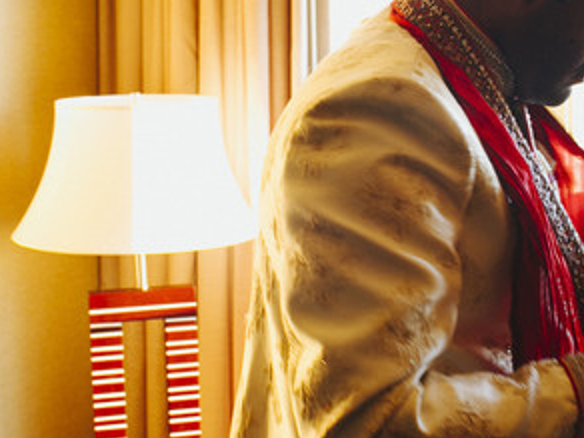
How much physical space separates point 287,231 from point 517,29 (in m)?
0.40

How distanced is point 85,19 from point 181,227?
3.03 ft

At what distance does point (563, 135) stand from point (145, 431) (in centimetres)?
168

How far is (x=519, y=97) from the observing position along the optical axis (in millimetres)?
1158

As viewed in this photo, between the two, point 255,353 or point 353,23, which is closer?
point 255,353

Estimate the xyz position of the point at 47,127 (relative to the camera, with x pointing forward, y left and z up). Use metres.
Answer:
(2.56, 0.64, 0.24)

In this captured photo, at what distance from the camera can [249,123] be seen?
8.02ft

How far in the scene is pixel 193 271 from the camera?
2.57 meters

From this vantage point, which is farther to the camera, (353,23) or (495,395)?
(353,23)

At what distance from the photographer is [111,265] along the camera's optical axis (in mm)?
2711

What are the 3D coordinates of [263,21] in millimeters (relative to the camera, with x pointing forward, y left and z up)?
(2392, 72, 496)

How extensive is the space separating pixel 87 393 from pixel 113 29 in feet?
3.35

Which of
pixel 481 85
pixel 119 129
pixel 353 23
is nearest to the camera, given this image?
pixel 481 85

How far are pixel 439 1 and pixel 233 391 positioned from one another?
1.66 meters

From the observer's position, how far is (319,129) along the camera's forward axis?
90cm

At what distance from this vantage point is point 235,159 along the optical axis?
2.48m

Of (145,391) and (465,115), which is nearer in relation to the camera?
(465,115)

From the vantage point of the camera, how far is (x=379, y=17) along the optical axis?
1.12 metres

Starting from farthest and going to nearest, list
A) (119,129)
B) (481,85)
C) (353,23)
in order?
1. (353,23)
2. (119,129)
3. (481,85)

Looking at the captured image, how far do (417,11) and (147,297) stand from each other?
1.21 m

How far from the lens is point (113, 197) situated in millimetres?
1960

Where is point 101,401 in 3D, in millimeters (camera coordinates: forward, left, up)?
(2149, 416, -397)

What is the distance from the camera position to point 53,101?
257 cm
